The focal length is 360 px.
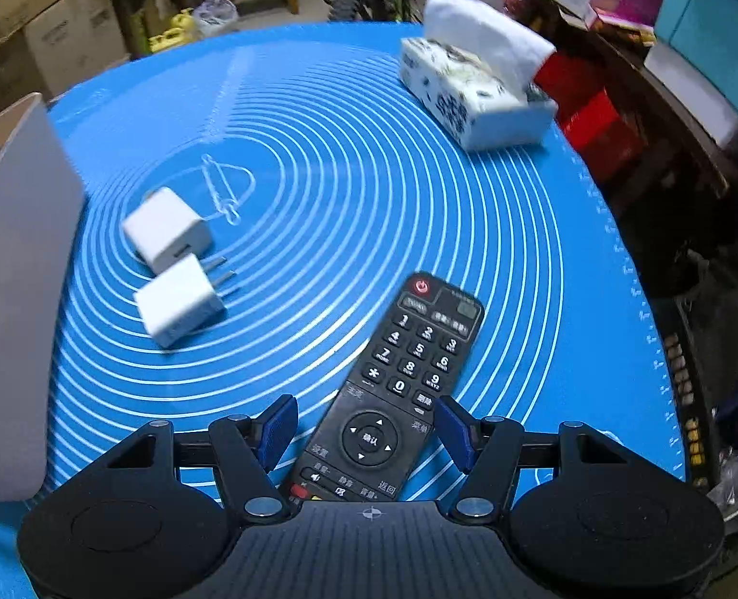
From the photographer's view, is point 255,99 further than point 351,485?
Yes

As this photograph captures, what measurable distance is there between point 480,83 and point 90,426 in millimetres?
368

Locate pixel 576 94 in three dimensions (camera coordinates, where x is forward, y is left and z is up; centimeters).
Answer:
(70.5, -53.3, 54.3)

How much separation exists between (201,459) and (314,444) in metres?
0.076

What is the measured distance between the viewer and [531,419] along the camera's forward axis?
0.178 meters

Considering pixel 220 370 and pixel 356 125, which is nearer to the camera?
pixel 220 370

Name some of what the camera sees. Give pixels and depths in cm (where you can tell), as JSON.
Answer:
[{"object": "bin wall", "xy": [23, 271]}, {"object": "blue mat", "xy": [350, 151], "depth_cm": 26.3}, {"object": "black remote control", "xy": [403, 382], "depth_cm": 16.8}, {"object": "tissue box", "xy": [475, 96], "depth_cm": 23.1}]

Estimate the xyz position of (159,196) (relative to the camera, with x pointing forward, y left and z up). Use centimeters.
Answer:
(20.5, 14.0, 7.2)

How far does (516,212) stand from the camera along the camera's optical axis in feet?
0.800

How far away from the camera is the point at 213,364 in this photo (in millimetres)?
186

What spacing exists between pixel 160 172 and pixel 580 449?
328mm

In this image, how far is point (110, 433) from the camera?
162mm

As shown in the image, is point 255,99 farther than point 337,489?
Yes

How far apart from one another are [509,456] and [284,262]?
0.177 m

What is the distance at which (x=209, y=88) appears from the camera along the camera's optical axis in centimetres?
31.3

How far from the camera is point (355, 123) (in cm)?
28.2

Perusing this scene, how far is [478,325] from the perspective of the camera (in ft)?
0.614

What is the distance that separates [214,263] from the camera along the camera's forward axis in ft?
0.698
